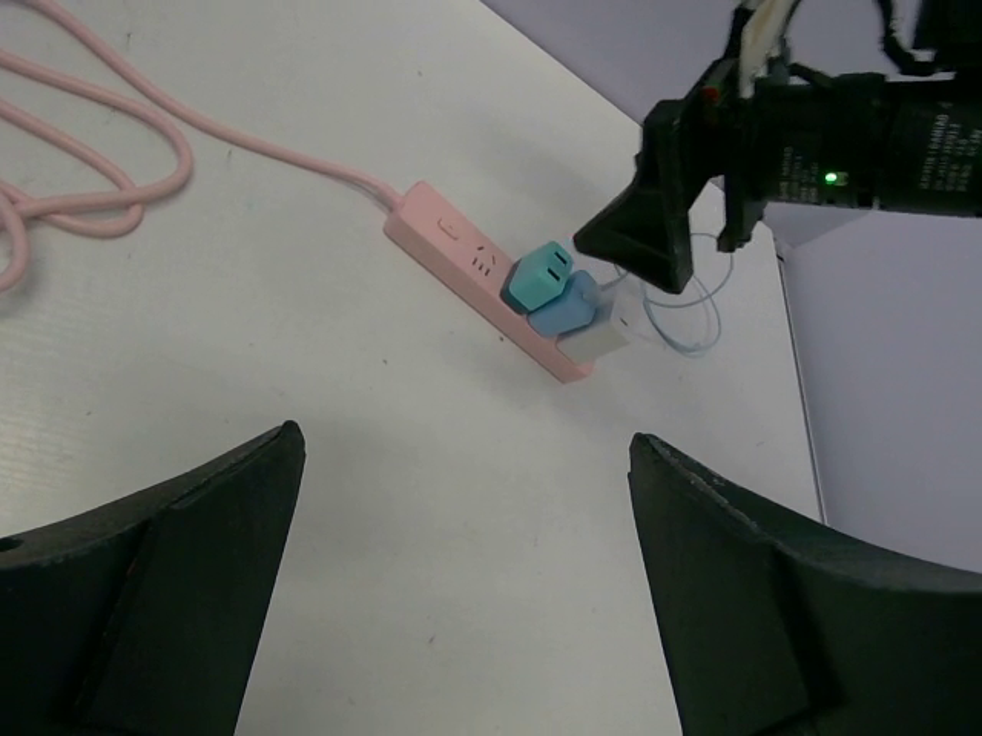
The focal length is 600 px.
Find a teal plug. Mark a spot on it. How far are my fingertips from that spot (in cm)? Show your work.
Where the fingertips would meet: at (464, 443), depth ≈ 14.9 cm
Teal plug: at (537, 279), depth ≈ 42.4 cm
Ahead = object depth − fingertip depth = 42.4 − 14.9 = 27.5 cm
Right of the fingertips ≈ 4.0 cm
Down from the fingertips ≈ -8.3 cm
Straight-line distance = √(ahead² + right² + down²) = √(27.5² + 4.0² + (-8.3)²) = 29.0 cm
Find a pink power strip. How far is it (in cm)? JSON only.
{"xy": [424, 226], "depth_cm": 42.5}
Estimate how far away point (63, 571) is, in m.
0.067
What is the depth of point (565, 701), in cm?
41.6
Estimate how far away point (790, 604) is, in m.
0.069
